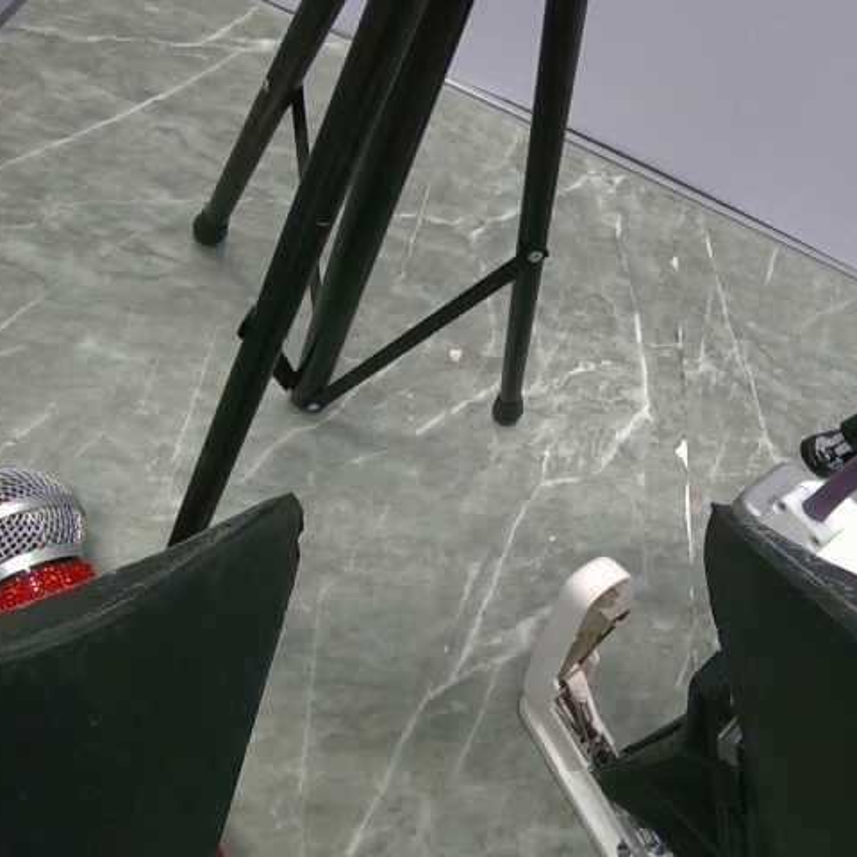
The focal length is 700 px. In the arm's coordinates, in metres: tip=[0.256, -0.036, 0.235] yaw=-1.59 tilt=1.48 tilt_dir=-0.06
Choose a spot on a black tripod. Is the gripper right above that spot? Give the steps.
Black tripod: pixel (357, 143)
Where the gripper would land: (305, 715)
Gap right in the image ~ -0.046 m, after correcting for the viewing angle (in raw pixels, the point is right of the landing spot)
Gap up in the image ~ 0.108 m
Image right, in the arm's axes = (cos(yaw), sin(yaw)) = (cos(-1.59), sin(-1.59)) = (-0.019, -1.000)
Image up, in the arm's axes = (-sin(yaw), cos(yaw)) = (1.000, -0.019)
Move = gap right * image right + gap up * image up = -0.046 * (-0.019, -1.000) + 0.108 * (1.000, -0.019) = (0.109, 0.044) m
Goal = tip + move = (0.256, -0.036) + (0.109, 0.044) = (0.365, 0.008) m
Length of the move = sqrt(0.109**2 + 0.044**2) = 0.118 m
Lined up (within 0.02 m)? 0.118 >= 0.02, so no
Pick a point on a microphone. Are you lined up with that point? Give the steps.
Microphone: pixel (20, 518)
Where the gripper would land: (305, 715)
Gap right in the image ~ -0.127 m
Gap up in the image ~ 0.051 m
Image right, in the arm's axes = (cos(yaw), sin(yaw)) = (cos(-1.59), sin(-1.59)) = (-0.019, -1.000)
Image up, in the arm's axes = (-sin(yaw), cos(yaw)) = (1.000, -0.019)
Move = gap right * image right + gap up * image up = -0.127 * (-0.019, -1.000) + 0.051 * (1.000, -0.019) = (0.053, 0.126) m
Goal = tip + move = (0.256, -0.036) + (0.053, 0.126) = (0.309, 0.090) m
Length of the move = sqrt(0.053**2 + 0.126**2) = 0.137 m
Lined up (within 0.02 m)? 0.137 >= 0.02, so no
